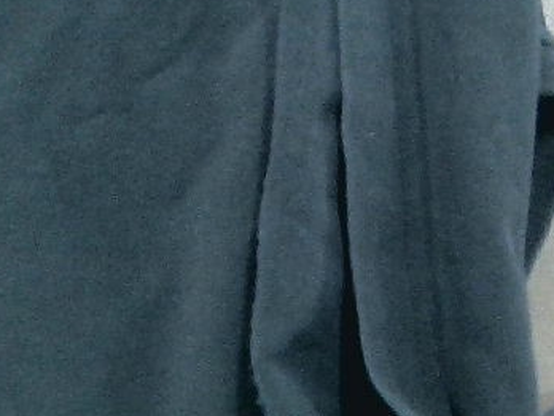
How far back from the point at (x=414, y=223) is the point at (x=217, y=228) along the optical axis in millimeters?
34

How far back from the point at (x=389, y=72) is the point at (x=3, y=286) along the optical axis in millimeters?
34

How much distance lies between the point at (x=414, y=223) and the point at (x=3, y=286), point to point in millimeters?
113

